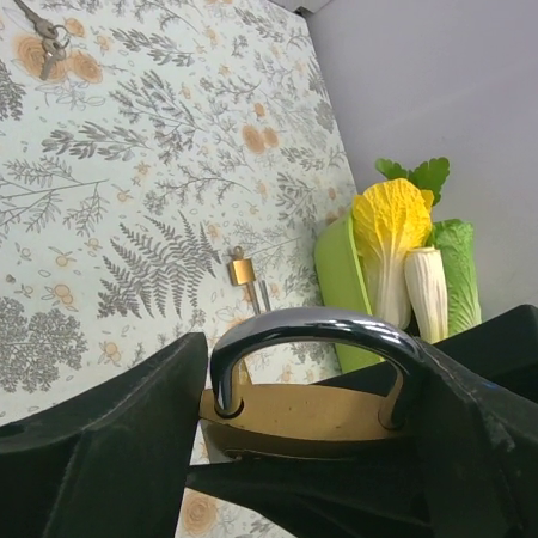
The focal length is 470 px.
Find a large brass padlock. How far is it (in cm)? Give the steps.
Location: (309, 422)
Endpoints: (212, 381), (415, 384)
Size in pixels = √((415 − 212)² + (384 − 381)²) = 203 px
Real size ≈ 5.4 cm
Distance = focal length × real size / size in pixels = 470 × 5.4 / 203 = 12.5 cm
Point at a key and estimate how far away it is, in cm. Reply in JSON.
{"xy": [53, 49], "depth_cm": 39.9}
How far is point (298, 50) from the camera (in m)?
0.752
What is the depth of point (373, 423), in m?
0.138
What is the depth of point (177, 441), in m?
0.118
